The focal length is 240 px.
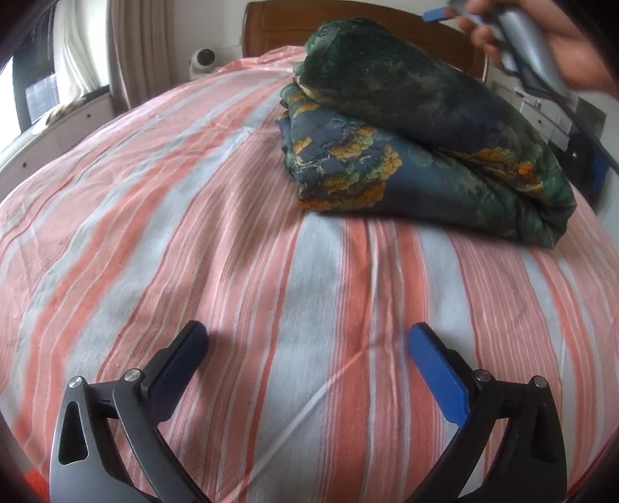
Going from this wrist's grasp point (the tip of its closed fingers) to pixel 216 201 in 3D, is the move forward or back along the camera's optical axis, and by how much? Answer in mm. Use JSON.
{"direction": "forward", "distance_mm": 27}

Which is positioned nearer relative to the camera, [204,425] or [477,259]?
[204,425]

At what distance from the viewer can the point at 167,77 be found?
132.6 centimetres

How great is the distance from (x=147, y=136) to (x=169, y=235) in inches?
9.09

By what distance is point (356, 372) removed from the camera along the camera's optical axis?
9.2cm

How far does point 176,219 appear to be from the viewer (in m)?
0.14

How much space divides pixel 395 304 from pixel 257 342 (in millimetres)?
70

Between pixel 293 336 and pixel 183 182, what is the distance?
15.5 cm

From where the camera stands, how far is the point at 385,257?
0.13 m

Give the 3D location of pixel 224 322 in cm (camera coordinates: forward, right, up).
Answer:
(10.4, -3.9, -3.0)

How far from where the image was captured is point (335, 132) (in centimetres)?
14.4

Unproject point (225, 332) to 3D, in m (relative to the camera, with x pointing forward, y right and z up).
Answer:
(0.101, -0.038, -0.035)

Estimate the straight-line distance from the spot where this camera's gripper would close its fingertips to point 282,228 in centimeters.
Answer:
5.6

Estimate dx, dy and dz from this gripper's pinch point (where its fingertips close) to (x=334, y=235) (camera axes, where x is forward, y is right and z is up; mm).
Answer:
(12, 16, 48)

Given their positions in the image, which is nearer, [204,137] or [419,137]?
[419,137]

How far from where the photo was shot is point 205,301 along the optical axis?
110 mm

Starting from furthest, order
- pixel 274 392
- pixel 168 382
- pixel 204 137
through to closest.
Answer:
1. pixel 204 137
2. pixel 274 392
3. pixel 168 382

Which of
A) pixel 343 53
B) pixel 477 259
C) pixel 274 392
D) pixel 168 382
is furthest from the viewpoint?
pixel 477 259

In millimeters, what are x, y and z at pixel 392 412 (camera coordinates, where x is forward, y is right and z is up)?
(79, 35, -64)

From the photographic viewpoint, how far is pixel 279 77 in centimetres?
51.5

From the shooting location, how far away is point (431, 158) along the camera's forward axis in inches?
5.34

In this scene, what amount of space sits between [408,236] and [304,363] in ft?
0.34

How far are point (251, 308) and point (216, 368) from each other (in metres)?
0.03

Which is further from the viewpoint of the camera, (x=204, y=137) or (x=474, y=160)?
(x=204, y=137)

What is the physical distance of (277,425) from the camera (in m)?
0.07

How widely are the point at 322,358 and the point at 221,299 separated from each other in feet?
0.18

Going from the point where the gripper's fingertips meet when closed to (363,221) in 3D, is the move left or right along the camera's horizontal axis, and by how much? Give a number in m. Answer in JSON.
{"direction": "right", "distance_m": 0.036}
